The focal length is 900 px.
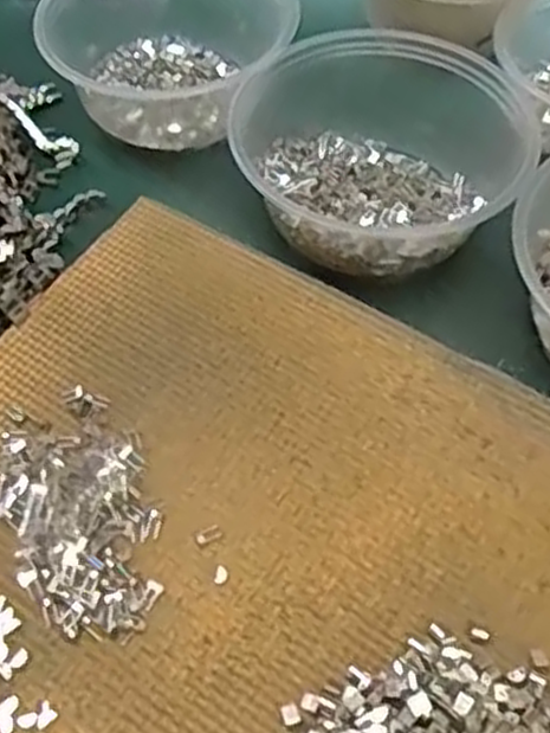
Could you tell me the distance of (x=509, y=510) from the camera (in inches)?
14.36

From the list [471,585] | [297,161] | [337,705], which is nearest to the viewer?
[337,705]

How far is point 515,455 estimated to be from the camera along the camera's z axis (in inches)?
14.82

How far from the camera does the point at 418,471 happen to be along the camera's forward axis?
0.370 meters

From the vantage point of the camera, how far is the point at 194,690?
321 mm

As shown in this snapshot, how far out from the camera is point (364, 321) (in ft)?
1.340

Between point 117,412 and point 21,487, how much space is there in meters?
0.050

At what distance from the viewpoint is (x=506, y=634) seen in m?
0.335

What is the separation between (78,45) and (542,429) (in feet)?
1.005

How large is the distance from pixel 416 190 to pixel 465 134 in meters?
0.049

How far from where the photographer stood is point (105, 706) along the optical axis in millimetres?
316

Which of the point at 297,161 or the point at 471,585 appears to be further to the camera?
the point at 297,161

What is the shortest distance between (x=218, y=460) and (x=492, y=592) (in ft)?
0.368

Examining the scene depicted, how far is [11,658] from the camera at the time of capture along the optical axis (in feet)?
1.048

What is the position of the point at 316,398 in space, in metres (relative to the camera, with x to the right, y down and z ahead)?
(0.017, 0.013, 0.388)

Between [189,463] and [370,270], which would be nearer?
[189,463]

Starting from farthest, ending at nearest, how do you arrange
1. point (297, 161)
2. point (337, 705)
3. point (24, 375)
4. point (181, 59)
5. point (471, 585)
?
point (181, 59), point (297, 161), point (24, 375), point (471, 585), point (337, 705)

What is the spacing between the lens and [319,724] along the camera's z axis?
12.25 inches

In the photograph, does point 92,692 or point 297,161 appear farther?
point 297,161

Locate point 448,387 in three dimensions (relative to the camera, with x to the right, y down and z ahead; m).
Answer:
(0.072, 0.008, 0.392)

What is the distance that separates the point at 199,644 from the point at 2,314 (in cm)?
17.2

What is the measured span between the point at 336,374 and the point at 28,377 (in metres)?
0.133

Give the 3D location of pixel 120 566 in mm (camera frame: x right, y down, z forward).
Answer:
(-58, 73, 340)
